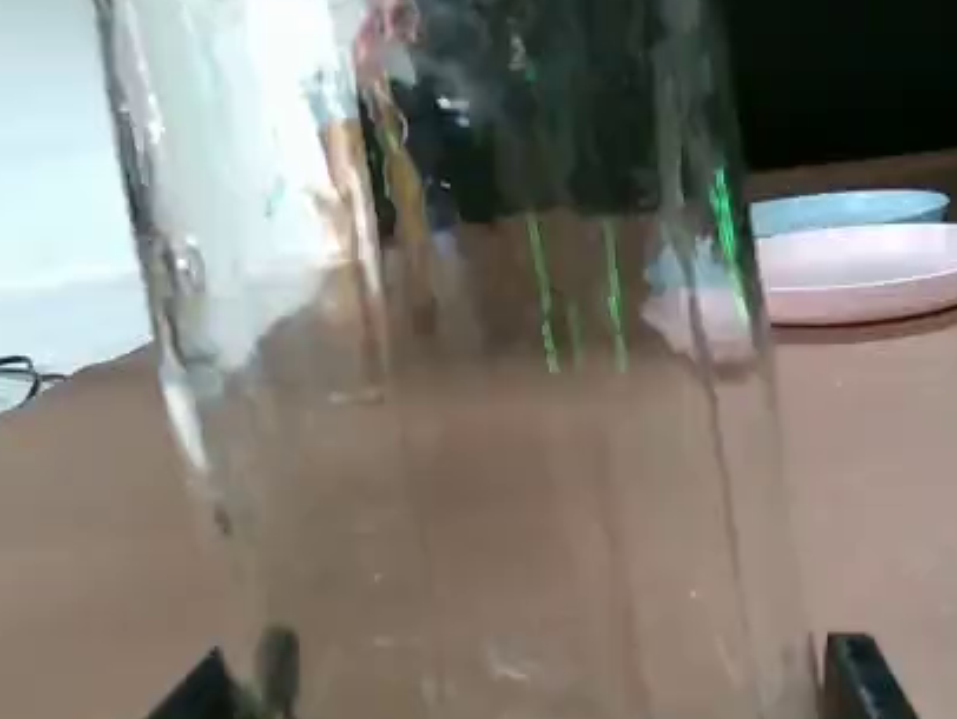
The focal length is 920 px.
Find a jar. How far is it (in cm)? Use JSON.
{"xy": [416, 62], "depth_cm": 9.7}
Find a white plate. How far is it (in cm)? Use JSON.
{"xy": [896, 258], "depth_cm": 54.7}
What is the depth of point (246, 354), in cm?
10.3
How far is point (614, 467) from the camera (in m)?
0.114
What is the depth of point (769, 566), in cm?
23.0
